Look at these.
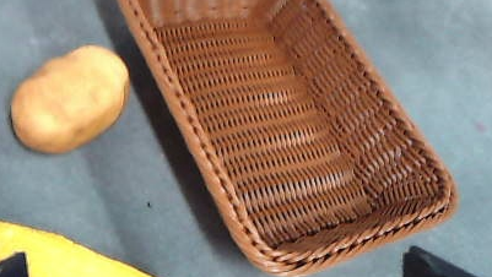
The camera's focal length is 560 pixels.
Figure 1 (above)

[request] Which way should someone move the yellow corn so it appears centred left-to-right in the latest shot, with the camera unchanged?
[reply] right
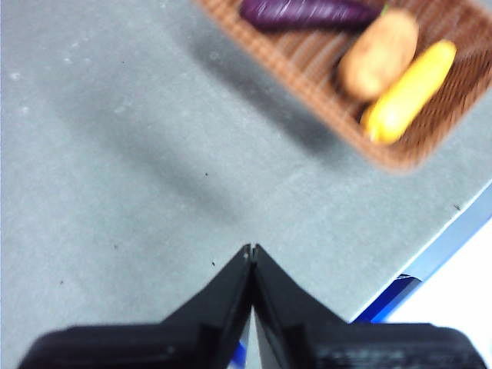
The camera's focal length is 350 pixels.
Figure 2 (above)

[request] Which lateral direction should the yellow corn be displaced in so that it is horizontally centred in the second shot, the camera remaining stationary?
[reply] left
